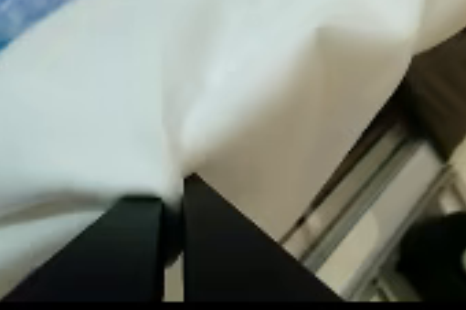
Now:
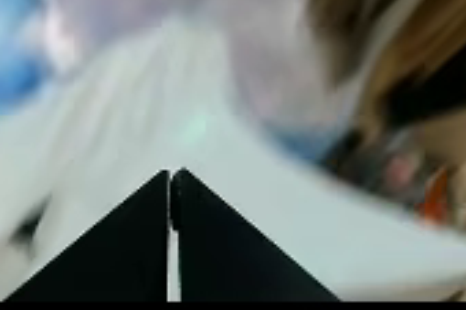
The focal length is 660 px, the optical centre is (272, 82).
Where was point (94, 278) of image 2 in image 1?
on the gripper
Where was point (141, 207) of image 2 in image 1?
on the gripper
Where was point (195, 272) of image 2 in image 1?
on the gripper
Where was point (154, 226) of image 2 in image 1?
on the gripper
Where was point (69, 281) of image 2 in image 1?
on the gripper
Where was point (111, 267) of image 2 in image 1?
on the gripper
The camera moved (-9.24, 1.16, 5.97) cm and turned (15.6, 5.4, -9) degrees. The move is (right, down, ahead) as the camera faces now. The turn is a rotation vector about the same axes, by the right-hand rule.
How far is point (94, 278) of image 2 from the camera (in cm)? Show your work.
Match in image 1: it moves with the camera, so can't triangulate
Depth ≈ 10.4 cm
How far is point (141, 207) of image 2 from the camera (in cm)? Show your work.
Match in image 1: it moves with the camera, so can't triangulate
Depth ≈ 13.5 cm
